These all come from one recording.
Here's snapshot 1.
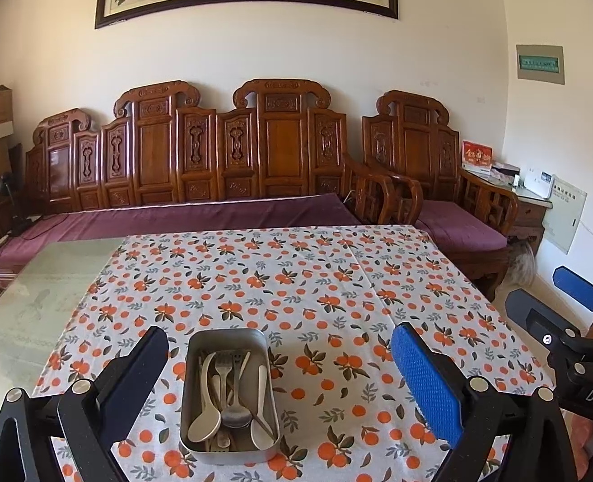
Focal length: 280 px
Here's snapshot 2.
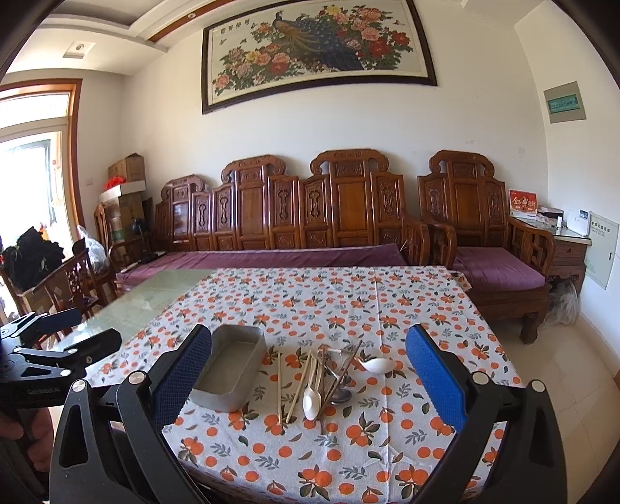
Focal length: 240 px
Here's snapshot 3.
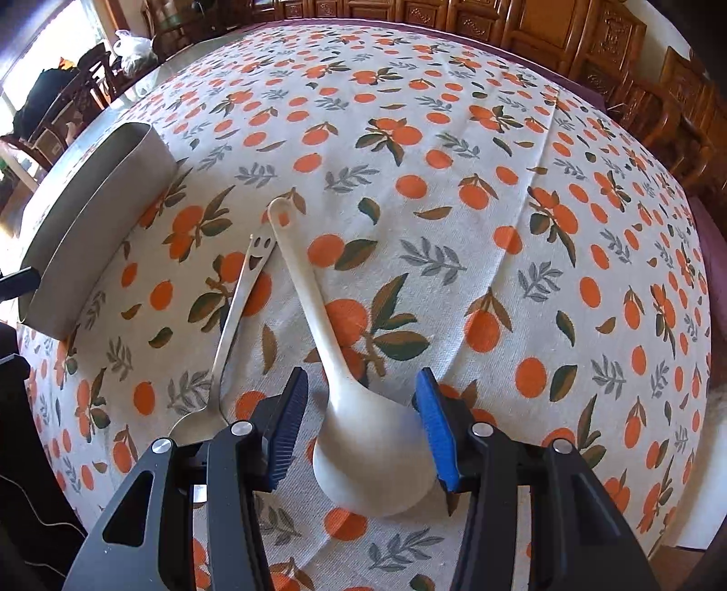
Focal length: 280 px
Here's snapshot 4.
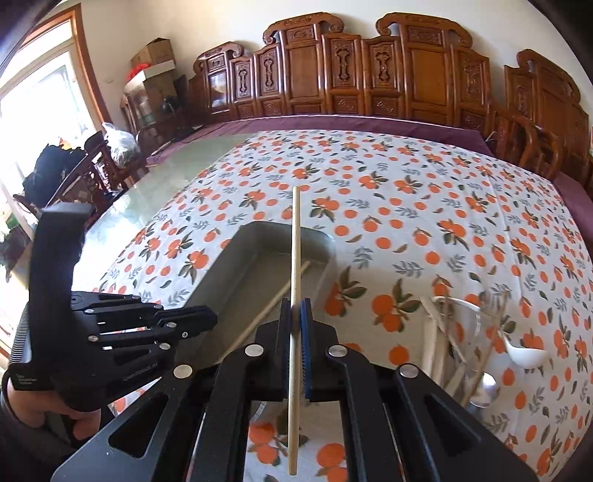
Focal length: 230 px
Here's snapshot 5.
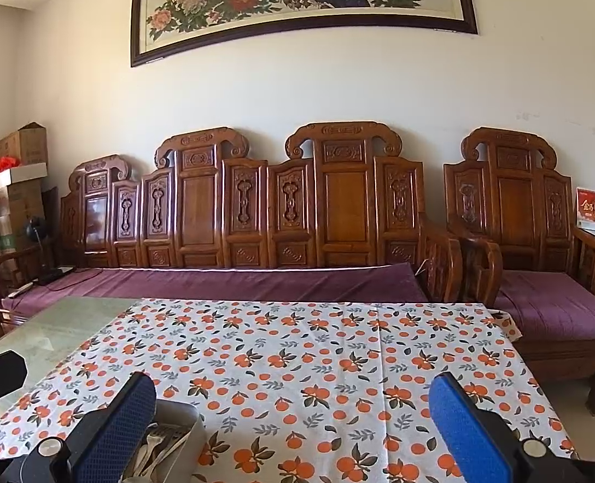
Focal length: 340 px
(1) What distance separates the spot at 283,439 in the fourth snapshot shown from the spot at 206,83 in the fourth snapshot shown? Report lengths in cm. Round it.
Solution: 204
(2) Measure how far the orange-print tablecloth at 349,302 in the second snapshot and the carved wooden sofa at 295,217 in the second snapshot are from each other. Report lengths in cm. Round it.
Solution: 104
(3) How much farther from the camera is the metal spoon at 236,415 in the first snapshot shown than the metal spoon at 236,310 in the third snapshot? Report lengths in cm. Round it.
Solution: 16
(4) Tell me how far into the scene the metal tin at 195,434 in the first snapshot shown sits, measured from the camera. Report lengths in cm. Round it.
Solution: 27
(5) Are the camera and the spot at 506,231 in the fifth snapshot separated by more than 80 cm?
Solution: yes
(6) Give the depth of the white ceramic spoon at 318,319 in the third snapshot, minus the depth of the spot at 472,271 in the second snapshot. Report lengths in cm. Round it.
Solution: -81
